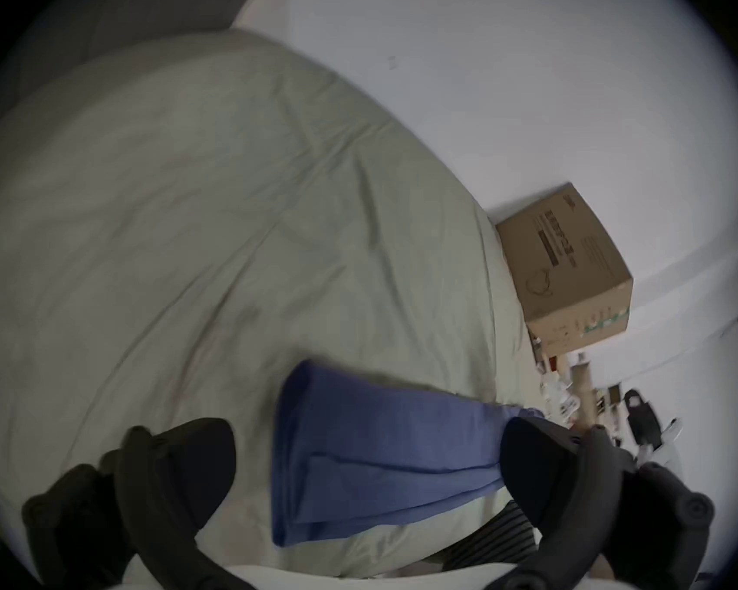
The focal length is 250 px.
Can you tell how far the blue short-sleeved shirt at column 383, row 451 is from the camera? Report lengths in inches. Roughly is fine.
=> 8
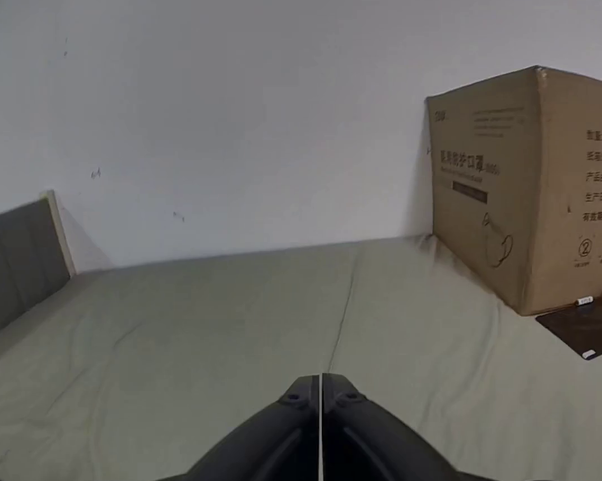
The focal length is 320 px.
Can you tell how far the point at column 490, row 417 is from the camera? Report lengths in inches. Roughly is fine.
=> 13
